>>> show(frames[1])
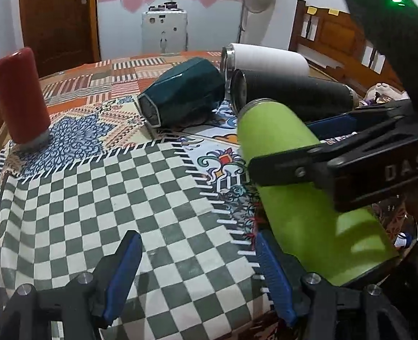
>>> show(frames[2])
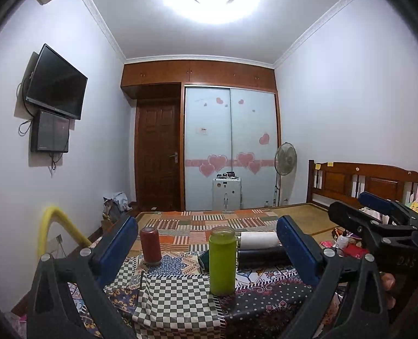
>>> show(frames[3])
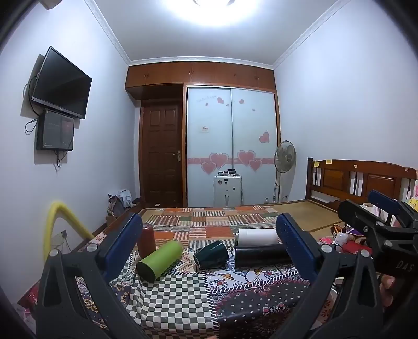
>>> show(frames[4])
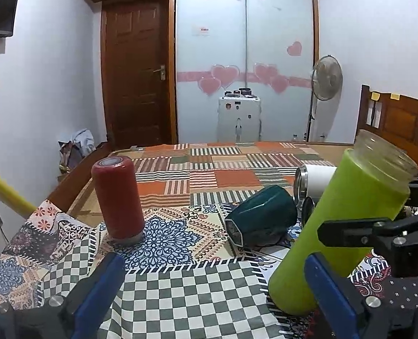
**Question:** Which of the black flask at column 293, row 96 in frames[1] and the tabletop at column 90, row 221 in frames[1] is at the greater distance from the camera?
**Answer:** The black flask

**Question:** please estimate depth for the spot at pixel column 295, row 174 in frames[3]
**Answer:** 202.0 centimeters

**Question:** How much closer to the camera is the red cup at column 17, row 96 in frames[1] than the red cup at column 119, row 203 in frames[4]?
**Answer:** 10.5 centimeters

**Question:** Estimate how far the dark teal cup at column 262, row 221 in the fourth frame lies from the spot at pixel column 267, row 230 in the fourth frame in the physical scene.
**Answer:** 1.6 centimeters

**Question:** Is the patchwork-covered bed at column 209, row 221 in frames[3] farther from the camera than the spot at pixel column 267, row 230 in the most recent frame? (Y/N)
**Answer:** Y

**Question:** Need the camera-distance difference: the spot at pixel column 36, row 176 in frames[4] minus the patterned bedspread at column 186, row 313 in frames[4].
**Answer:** 101.0 centimeters

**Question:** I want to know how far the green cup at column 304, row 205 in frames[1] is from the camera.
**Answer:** 11.0 centimeters

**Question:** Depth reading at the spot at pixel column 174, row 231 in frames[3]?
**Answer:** 102.3 centimeters

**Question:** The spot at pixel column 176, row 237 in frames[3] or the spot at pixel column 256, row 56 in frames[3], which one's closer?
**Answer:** The spot at pixel column 176, row 237 in frames[3]

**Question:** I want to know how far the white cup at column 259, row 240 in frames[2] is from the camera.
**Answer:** 49.0 centimeters

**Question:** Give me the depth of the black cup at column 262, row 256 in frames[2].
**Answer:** 42.3 centimeters

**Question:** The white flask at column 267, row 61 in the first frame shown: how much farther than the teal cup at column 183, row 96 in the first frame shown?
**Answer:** 6.5 centimeters

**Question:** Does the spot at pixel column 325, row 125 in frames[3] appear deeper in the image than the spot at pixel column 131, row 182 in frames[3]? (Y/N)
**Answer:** N

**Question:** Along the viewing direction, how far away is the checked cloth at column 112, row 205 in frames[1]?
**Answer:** 16.4 centimeters

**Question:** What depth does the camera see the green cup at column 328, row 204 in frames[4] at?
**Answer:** 13.7 centimeters

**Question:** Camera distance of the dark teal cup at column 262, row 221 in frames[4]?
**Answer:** 26.7 centimeters

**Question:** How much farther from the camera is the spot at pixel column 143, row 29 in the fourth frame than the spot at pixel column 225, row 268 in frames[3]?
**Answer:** 181.8 centimeters

